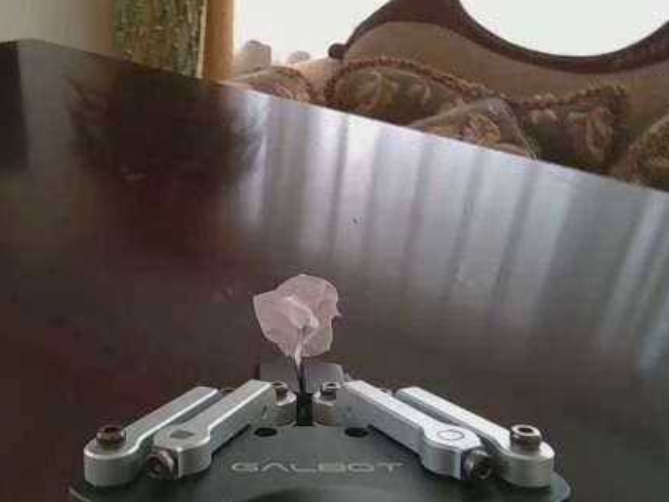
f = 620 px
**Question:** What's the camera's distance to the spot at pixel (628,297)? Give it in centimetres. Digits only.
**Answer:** 32.5

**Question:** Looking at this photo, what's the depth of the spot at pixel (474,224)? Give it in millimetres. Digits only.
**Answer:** 383

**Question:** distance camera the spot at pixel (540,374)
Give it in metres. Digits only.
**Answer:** 0.258

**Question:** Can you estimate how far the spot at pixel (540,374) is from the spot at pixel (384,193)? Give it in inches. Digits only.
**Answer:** 7.2

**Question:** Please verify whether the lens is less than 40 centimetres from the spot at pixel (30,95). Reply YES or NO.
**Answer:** NO.

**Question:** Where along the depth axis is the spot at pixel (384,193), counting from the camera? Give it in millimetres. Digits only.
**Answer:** 411

